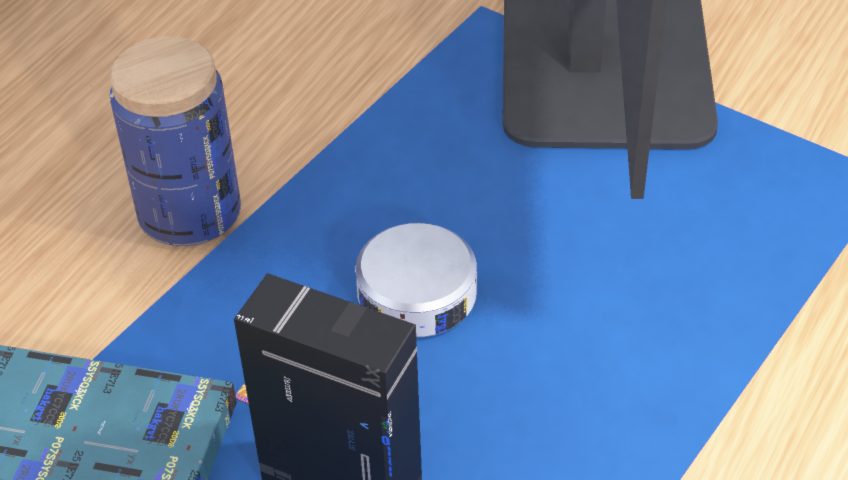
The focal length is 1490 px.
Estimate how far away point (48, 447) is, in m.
0.953
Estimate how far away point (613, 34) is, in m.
1.253
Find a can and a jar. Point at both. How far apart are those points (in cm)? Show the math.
Can: at (418, 276), depth ≈ 103.3 cm
Jar: at (175, 140), depth ≈ 102.5 cm
Gap in the image plane ≈ 19.2 cm
Depth gap = 103.3 − 102.5 = 0.8 cm
Straight-line distance = √(gap in the image plane² + depth gap²) = √(19.2² + 0.8²) = 19.2 cm
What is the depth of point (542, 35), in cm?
125.4
